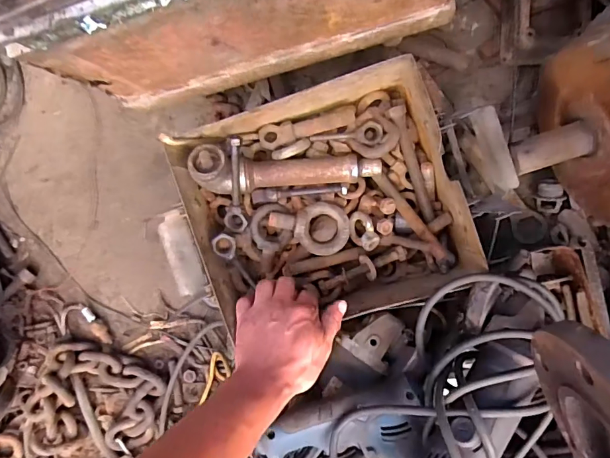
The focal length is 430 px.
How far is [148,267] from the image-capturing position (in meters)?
0.660

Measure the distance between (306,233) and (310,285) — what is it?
0.067 m

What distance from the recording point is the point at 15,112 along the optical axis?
678mm

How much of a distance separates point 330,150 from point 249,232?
0.154 meters

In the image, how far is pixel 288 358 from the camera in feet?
1.347

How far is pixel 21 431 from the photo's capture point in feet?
2.142

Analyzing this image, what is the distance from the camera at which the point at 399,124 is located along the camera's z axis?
550 mm

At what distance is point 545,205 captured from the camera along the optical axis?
23.90 inches

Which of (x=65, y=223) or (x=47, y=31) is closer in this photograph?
(x=47, y=31)

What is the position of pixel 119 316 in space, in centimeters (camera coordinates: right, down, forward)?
(-29.0, 13.6, 67.6)

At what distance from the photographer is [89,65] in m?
0.414

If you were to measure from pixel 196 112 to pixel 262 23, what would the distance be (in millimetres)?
287

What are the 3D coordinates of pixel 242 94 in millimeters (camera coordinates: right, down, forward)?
(-92, -199, 639)

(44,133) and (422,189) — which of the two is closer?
(422,189)

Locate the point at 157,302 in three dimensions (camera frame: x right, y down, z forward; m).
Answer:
(-0.228, 0.114, 0.669)

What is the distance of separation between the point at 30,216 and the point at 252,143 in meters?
0.392

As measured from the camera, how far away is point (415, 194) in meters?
0.566

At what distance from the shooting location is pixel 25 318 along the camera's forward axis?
0.668m

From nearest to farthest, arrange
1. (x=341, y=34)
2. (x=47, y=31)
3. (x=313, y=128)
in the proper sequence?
(x=47, y=31) → (x=341, y=34) → (x=313, y=128)

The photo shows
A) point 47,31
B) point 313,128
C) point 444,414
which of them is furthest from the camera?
point 313,128

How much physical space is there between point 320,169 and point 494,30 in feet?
1.102

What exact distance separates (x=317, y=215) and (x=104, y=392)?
1.465 ft

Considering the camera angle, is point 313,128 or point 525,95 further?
point 525,95
